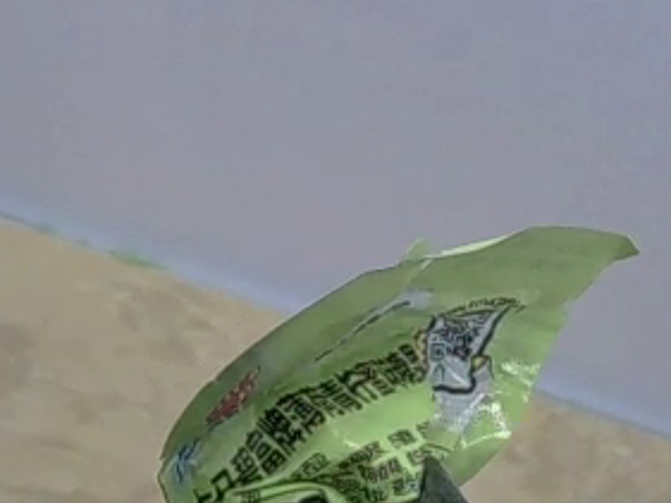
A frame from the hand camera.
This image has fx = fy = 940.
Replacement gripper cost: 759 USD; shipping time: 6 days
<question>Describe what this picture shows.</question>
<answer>A shiny green packet with dark printed characters and a cartoon-like design is seen close up in front of a tan surface and a plain grayish-blue area.</answer>
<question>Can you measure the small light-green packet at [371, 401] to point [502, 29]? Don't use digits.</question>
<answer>thirty-nine centimetres</answer>
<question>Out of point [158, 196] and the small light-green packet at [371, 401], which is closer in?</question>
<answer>the small light-green packet at [371, 401]</answer>
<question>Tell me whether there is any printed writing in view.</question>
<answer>Yes, there is dark printed writing in view.</answer>
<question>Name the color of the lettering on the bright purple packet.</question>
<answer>The packet is green; its main lettering is dark.</answer>
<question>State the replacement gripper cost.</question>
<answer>The replacement gripper costs 759 USD.</answer>
